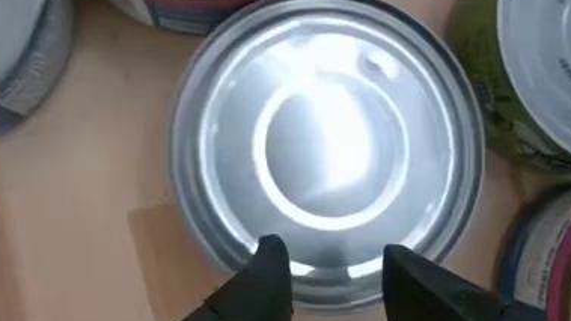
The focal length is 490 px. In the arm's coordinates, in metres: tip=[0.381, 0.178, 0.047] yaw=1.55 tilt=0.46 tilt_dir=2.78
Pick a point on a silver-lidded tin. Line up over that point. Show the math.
Silver-lidded tin: at (327, 145)
Where the gripper would land: (327, 258)
Gap right in the picture ≈ -0.001 m
Gap up in the picture ≈ 0.029 m
Picture right, in the arm's axes = (cos(yaw), sin(yaw)) = (cos(1.55), sin(1.55)) = (0.021, 1.000)
Picture up, in the arm's axes = (-sin(yaw), cos(yaw)) = (-1.000, 0.021)
Move = gap right × picture right + gap up × picture up = -0.001 × (0.021, 1.000) + 0.029 × (-1.000, 0.021) = (-0.029, 0.000) m
New position = tip + move = (0.381, 0.178) + (-0.029, 0.000) = (0.352, 0.178) m
Distance to move = √((-0.029)² + 0.000²) = 0.029 m
Lined up before the move (within 0.02 m)? 0.029 ≥ 0.02, so no
